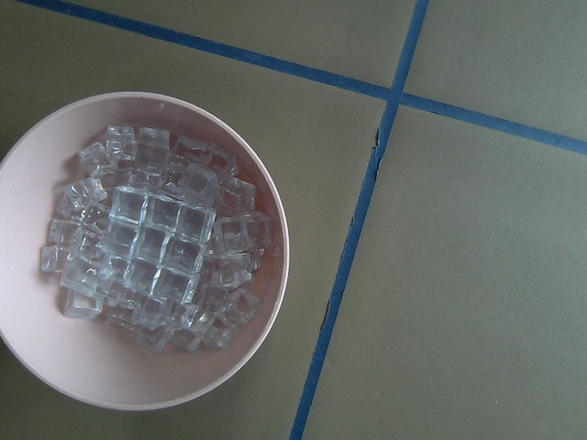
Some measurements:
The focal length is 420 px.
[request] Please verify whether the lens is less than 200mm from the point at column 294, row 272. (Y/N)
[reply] N
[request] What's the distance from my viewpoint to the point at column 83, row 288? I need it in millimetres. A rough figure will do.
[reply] around 316mm
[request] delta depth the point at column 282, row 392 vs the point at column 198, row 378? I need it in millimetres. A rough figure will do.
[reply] around 69mm
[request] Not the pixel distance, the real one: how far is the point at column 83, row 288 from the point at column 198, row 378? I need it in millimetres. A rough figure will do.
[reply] around 111mm
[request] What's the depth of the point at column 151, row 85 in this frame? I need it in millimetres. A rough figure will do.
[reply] around 360mm
